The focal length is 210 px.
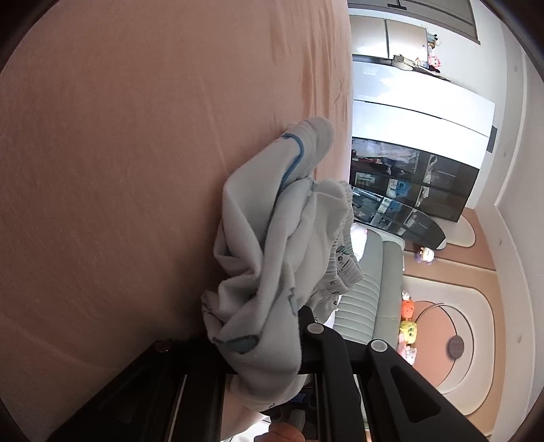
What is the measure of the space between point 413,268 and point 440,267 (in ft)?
1.088

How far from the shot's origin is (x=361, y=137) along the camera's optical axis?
1618mm

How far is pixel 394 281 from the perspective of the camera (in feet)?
4.483

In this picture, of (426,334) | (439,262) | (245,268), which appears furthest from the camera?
(439,262)

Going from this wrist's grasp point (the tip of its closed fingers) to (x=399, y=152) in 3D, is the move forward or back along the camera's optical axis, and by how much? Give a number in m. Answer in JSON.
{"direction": "forward", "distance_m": 1.453}

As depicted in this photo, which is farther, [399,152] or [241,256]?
[399,152]

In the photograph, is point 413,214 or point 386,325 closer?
point 386,325

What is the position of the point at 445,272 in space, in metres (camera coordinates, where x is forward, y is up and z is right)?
(1.407, -0.378, 1.660)

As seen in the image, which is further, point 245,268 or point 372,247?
point 372,247

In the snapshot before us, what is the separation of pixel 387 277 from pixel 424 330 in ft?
1.834

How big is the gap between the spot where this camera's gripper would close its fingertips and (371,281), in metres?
1.463

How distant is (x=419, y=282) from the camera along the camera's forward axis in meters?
1.434

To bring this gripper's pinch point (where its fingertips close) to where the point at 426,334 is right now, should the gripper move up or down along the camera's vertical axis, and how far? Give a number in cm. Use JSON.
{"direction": "down", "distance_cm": 74.9}

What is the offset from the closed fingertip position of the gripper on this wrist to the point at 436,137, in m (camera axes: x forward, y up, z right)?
(1.122, 0.868, 1.471)

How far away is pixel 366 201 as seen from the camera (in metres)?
2.085

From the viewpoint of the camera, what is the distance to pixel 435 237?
5.317 feet

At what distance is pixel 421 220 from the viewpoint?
1.819m

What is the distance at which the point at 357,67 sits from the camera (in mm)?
1176

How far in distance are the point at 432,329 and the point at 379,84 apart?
199.1cm

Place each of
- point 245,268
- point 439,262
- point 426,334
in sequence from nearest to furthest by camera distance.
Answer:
point 245,268 < point 426,334 < point 439,262

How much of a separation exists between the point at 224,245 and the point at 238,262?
0.011 metres

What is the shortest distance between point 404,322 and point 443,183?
1.462 m

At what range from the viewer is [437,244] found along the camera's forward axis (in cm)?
154.8

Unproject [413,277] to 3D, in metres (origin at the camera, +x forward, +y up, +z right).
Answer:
(1.476, -0.396, 1.259)

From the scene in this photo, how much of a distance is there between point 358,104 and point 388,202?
1.094 metres

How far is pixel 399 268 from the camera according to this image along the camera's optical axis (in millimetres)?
1485

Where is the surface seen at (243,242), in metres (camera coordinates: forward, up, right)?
(0.080, -0.004, -0.010)
